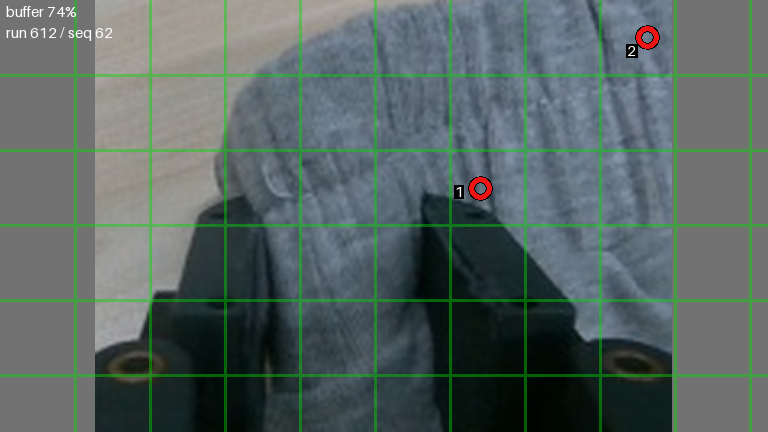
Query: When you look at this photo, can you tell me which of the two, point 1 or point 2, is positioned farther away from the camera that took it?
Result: Point 2
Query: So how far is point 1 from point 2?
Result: ~2.8 inches
